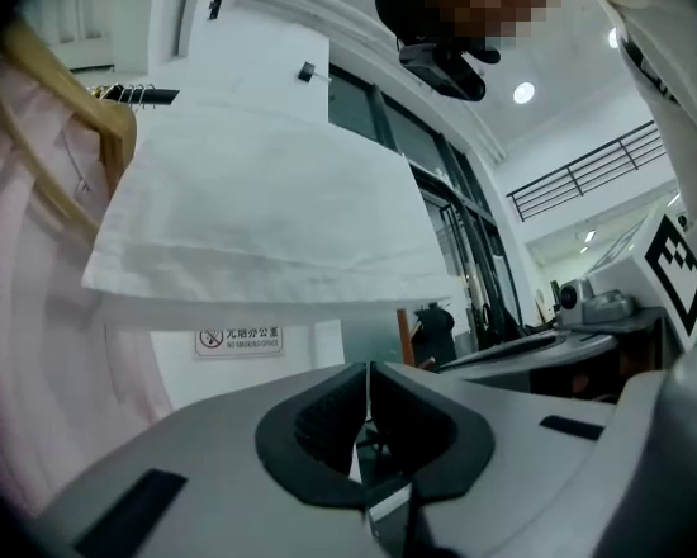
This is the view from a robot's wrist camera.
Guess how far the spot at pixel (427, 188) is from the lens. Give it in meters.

Around 1.906 meters.

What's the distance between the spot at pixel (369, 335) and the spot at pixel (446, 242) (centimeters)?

Around 142.4 centimeters.

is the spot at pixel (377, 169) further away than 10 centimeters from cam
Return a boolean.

True

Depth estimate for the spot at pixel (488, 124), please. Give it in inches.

Around 121.9 inches.

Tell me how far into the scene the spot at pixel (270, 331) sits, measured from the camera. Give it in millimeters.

Around 552 millimeters.

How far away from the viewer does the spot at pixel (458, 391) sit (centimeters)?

Around 6.3 centimeters.

